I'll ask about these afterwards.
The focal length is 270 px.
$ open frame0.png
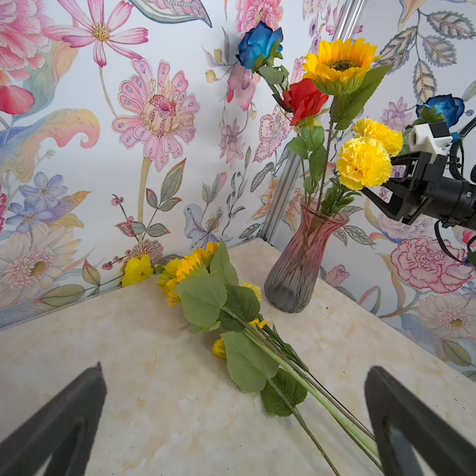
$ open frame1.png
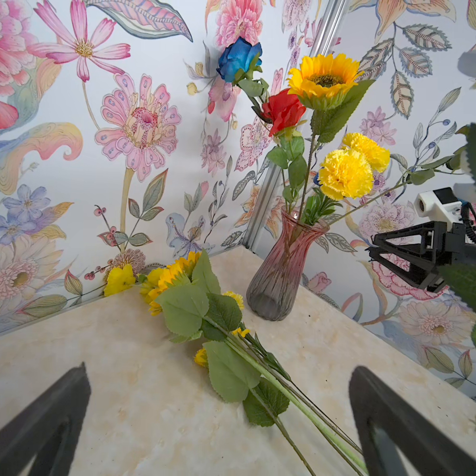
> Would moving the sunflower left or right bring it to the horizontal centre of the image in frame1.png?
left
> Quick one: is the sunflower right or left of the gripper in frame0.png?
right
